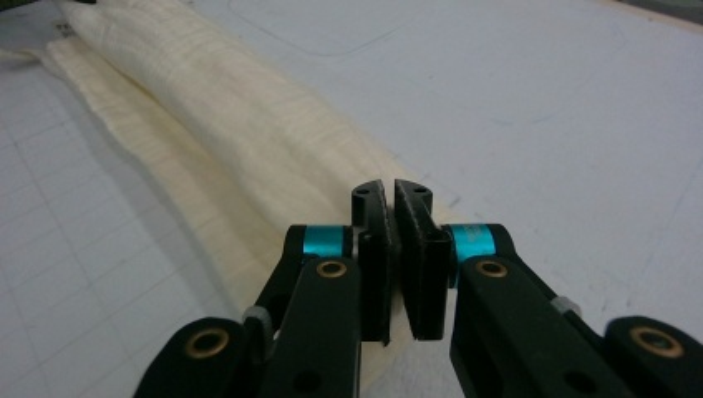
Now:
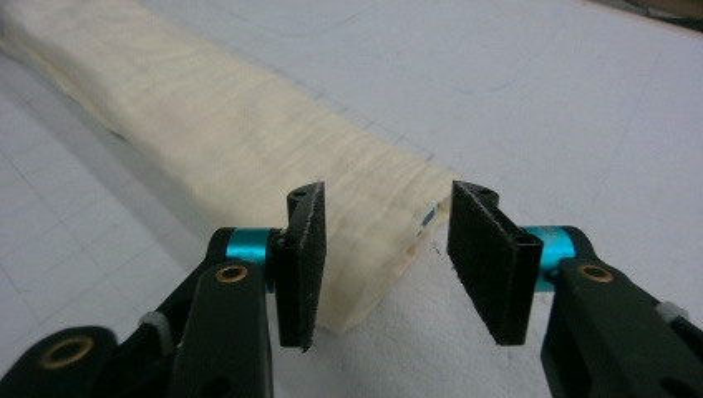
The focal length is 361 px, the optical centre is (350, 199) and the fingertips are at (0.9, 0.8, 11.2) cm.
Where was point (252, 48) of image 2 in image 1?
[281, 69]
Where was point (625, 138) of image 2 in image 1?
[691, 187]
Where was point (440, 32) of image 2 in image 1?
[480, 53]
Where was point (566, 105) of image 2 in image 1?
[619, 142]
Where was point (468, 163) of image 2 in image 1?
[498, 210]
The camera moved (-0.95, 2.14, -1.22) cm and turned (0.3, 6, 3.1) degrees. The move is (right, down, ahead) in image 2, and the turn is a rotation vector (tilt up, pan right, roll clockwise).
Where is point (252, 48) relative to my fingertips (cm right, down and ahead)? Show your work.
In image 1: (281, 69)
Lens distortion: small
Without the rotation = (281, 69) rotated by (-0.3, -6, -3.1) degrees = (234, 73)
Shift in y = 73 − 48 = 25 px
Pixels from centre = 73 − 199 = -126 px
Depth = (focal length × move down − pixels from centre × move ahead) ÷ shift = (361 × 2.14 − (-126) × (-1.22)) ÷ 25 = (772.54 − 153.72) ÷ 25 = 618.82 ÷ 25 = 24.8 cm
Right of the camera = (x − centre x) × depth ÷ focal length = (252 − 350) × 24.8 ÷ 361 = -6.7 cm
Down from the camera = (y − centre y) × depth ÷ focal length = (48 − 199) × 24.8 ÷ 361 = -10.4 cm
Offset = (right, down, depth) − fingertips = (-6.7, -10.4, 24.8) − (0.9, 0.8, 11.2) = (-7.6, -11.2, 13.6) cm
Would closing now pinch that exact spot? no
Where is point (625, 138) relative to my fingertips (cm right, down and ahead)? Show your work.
In image 1: (691, 187)
Lens distortion: small
Without the rotation = (691, 187) rotated by (-0.3, -6, -3.1) degrees = (625, 174)
Shift in y = 174 − 138 = 36 px
Pixels from centre = 174 − 199 = -25 px
Depth = (focal length × move down − pixels from centre × move ahead) ÷ shift = (361 × 2.14 − (-25) × (-1.22)) ÷ 36 = (772.54 − 30.5) ÷ 36 = 742.04 ÷ 36 = 20.6 cm
Right of the camera ≈ 15.9 cm
Down from the camera ≈ -3.5 cm
Offset = (right, down, depth) − fingertips = (15.9, -3.5, 20.6) − (0.9, 0.8, 11.2) = (15.0, -4.3, 9.4) cm
Would closing now pinch that exact spot? no
